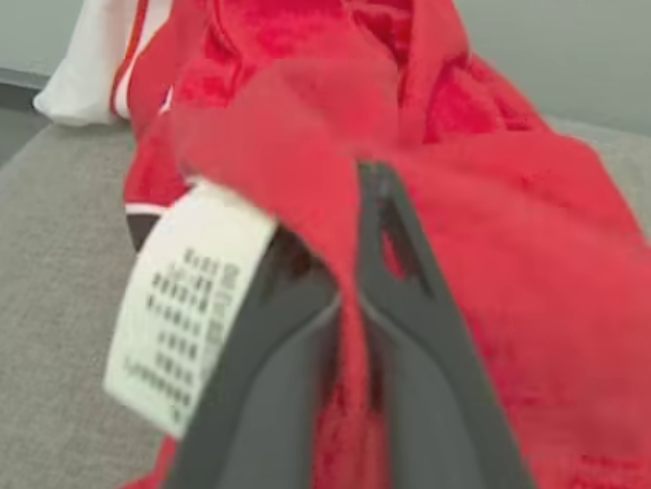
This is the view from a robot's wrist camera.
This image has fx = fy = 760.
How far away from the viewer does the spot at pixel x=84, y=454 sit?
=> ~7.5 in
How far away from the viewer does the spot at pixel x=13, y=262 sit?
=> ~9.2 in
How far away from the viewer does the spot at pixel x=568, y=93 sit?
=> ~21.7 in
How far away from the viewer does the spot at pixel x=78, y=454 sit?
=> ~7.5 in
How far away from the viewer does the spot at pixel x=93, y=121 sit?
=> ~10.6 in
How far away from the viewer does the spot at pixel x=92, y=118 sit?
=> ~10.5 in
